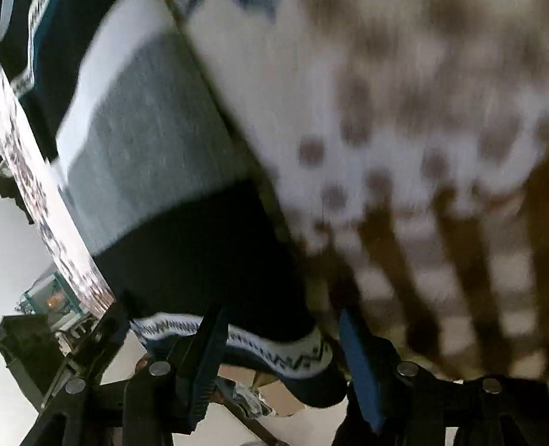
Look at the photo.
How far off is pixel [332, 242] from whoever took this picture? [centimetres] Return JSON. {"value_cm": 9.4}
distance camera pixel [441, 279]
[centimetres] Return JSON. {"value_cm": 7.6}
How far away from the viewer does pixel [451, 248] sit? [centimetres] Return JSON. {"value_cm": 7.0}
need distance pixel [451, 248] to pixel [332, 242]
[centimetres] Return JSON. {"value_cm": 3.8}
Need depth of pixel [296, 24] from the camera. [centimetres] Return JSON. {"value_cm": 6.3}
